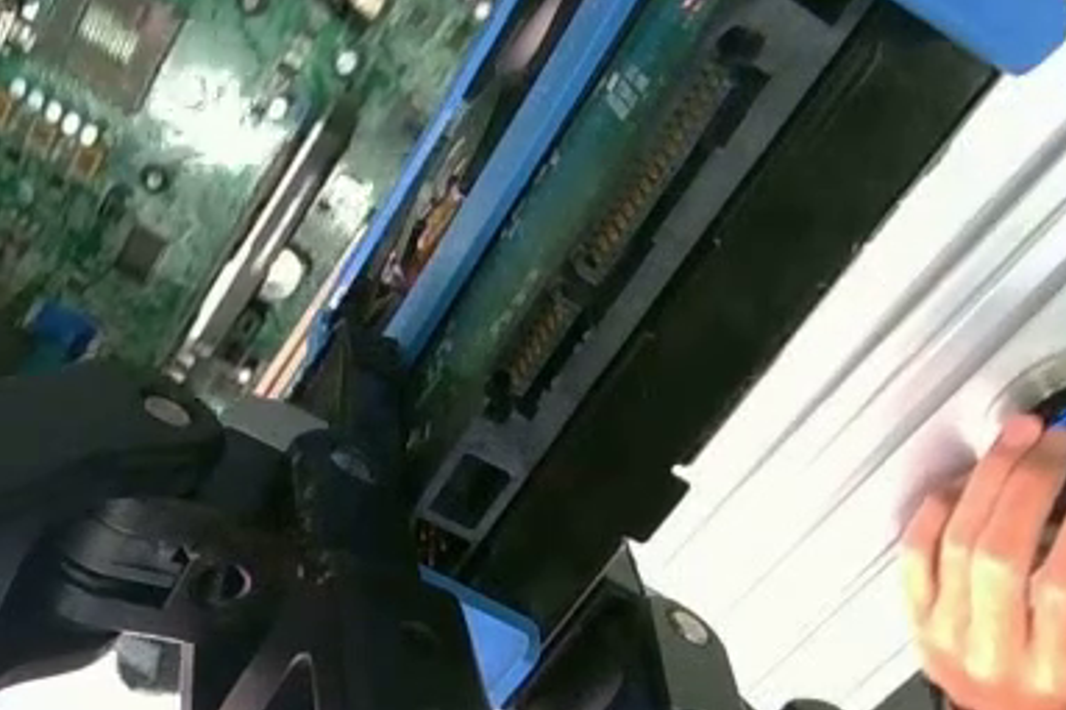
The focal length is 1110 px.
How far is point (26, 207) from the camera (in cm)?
42.5
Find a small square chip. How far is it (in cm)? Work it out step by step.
Pixel: (107, 29)
Edges: (57, 1), (159, 64)
Size in pixels = √((159 − 57)² + (64 − 1)²) = 120 px
True size ≈ 4.1 cm
Distance from the camera = focal length × true size / size in pixels = 1110 × 4.1 / 120 = 37.9 cm
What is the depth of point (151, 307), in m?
0.443
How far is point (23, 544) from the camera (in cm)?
9.5
